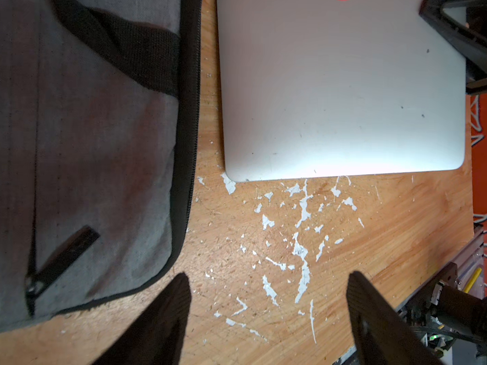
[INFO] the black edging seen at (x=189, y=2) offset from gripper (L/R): Left 4.9cm
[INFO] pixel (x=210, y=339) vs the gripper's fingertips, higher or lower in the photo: Lower
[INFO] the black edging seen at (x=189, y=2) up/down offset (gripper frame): Up 10.4cm
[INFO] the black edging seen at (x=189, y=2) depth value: 14.7cm
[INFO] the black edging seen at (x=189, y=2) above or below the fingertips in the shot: Above
